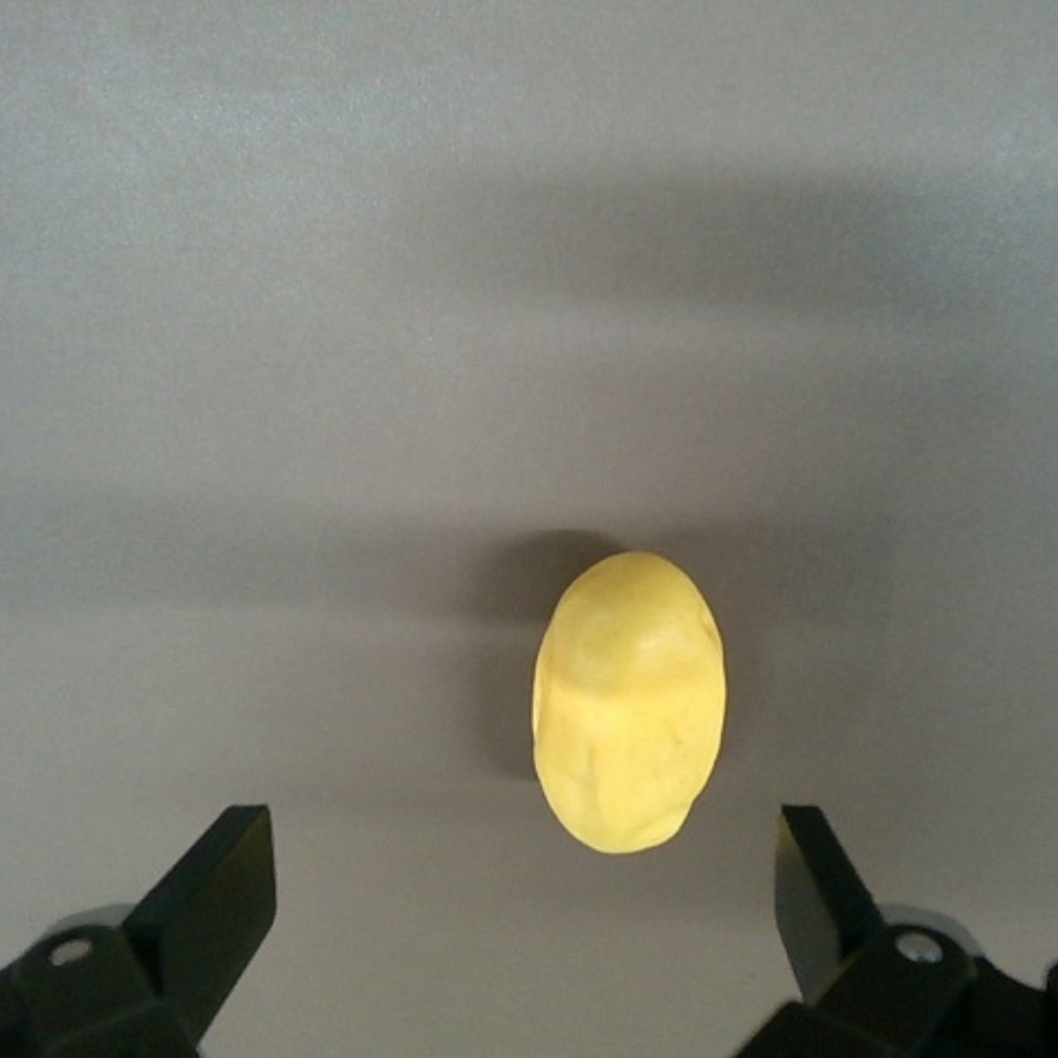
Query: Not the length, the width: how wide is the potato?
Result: ~51 mm
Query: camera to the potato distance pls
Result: ~211 mm
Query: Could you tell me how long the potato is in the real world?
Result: ~83 mm
